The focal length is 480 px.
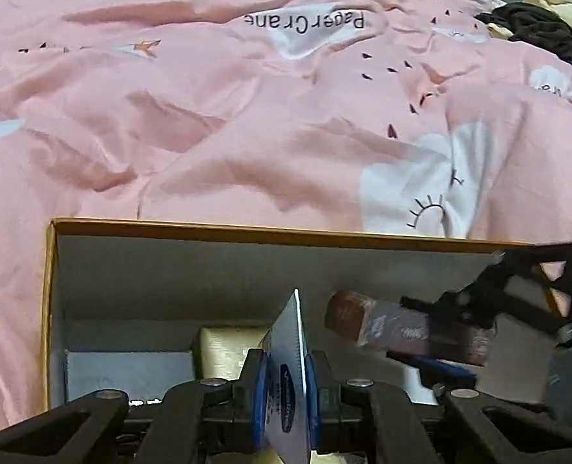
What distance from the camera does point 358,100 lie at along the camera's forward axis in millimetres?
429

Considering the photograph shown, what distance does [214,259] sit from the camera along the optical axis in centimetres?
23.8

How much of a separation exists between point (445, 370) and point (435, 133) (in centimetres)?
28.8

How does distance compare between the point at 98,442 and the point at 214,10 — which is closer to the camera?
the point at 98,442

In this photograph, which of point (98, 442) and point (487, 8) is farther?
point (487, 8)

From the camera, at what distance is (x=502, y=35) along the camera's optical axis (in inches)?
33.95

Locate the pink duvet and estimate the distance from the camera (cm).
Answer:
(158, 87), 36.8 cm

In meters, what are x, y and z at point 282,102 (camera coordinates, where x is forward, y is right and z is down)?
(0.403, -0.003, -0.111)

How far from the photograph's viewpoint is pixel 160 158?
36.4 cm

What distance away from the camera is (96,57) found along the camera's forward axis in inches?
14.39

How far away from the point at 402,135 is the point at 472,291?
0.748 ft

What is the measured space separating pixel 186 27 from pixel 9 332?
42.4cm

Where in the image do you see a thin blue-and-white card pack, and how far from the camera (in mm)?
(289, 365), 129 mm

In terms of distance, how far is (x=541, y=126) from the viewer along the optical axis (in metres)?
0.419

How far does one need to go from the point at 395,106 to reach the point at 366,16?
25.5cm

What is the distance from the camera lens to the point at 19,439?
0.232 feet

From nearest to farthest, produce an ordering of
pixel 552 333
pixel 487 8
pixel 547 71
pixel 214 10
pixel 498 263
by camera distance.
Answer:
pixel 552 333 < pixel 498 263 < pixel 214 10 < pixel 547 71 < pixel 487 8

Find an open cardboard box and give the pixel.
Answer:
[51,306]

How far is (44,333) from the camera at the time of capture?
0.165m

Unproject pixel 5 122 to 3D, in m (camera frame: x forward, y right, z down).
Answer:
(0.280, -0.189, -0.075)
